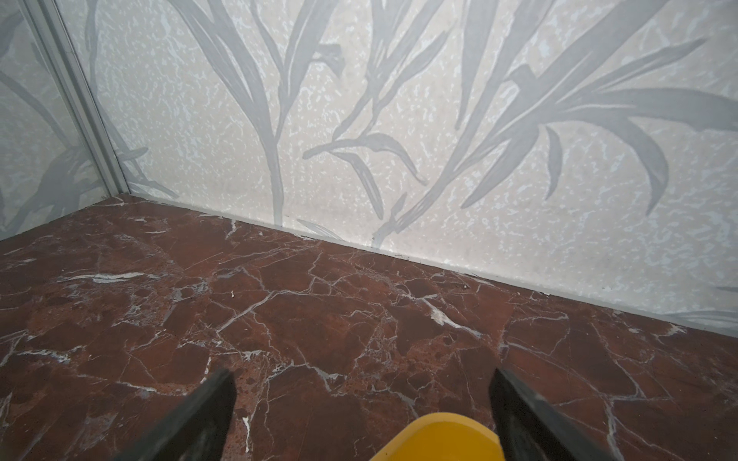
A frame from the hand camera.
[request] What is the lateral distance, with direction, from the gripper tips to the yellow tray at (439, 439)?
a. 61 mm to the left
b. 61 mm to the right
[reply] b
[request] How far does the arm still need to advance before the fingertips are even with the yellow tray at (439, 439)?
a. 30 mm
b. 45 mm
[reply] b
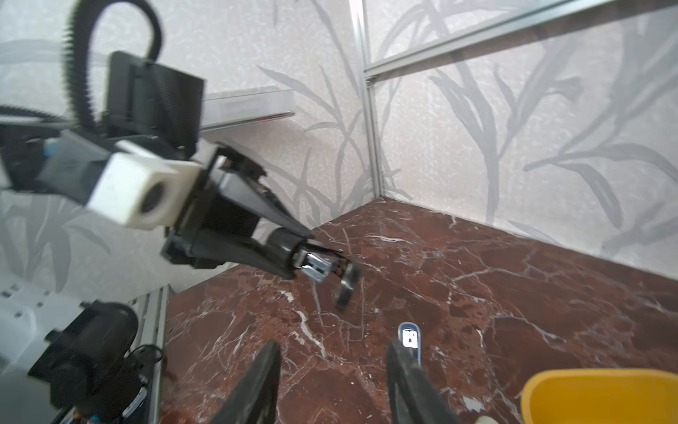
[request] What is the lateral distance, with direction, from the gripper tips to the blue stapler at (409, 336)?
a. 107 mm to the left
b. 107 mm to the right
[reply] b
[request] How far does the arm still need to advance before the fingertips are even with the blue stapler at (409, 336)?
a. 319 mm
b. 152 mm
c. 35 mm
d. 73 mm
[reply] b
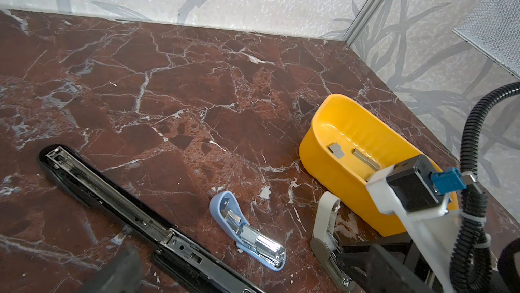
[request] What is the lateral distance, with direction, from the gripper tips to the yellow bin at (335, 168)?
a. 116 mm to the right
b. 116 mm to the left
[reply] a
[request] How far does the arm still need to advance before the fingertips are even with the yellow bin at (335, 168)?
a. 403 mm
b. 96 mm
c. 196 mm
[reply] c
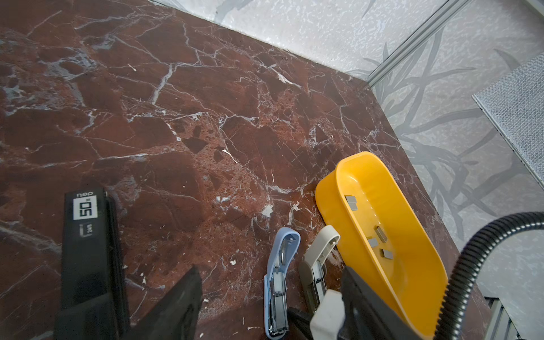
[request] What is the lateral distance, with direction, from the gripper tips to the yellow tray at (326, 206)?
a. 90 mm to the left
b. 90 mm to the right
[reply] b
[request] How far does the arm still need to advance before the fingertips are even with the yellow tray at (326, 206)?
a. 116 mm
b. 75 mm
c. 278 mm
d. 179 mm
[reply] d
